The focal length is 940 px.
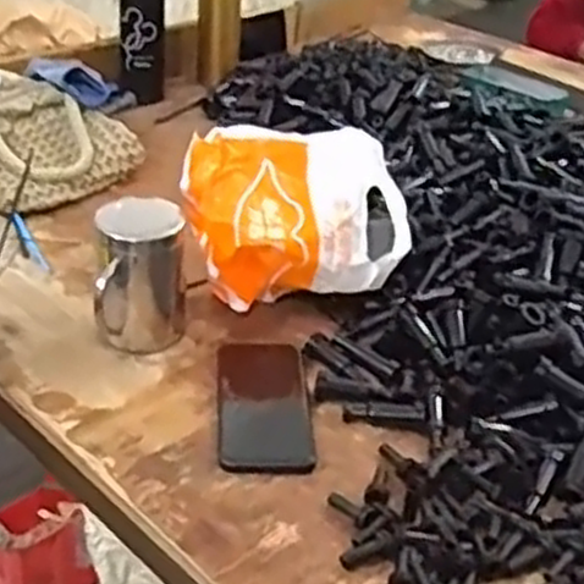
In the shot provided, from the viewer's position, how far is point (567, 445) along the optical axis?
2.399ft

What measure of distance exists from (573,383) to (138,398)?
352 mm

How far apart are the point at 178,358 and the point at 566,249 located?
379mm

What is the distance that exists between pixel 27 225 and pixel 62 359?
233 mm

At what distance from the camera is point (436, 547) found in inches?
25.12

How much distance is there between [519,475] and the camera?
71.0cm

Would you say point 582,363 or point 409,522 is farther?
point 582,363

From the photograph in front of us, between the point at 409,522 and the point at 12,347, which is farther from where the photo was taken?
the point at 12,347

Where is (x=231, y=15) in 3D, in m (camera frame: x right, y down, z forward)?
(-0.086, -0.392, 1.330)

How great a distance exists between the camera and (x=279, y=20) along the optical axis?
4.979 ft

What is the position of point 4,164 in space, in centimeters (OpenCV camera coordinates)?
(-32.2, -14.3, 102.7)

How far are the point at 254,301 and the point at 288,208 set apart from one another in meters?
0.106

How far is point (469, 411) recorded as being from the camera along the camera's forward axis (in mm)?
764

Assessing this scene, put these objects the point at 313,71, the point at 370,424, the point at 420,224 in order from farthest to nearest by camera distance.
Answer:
1. the point at 313,71
2. the point at 420,224
3. the point at 370,424

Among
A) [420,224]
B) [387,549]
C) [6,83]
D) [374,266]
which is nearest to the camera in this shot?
[387,549]

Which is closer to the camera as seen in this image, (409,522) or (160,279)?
(409,522)

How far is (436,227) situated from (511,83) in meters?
0.497

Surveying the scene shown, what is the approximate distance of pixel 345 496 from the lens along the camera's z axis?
27.20 inches

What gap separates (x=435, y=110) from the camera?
115.4cm

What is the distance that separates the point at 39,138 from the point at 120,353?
39.2 cm

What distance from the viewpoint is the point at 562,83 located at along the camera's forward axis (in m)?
1.406

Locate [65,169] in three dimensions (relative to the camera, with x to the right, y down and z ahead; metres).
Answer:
(-0.256, -0.139, 1.043)

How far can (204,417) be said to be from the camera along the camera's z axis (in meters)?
0.765
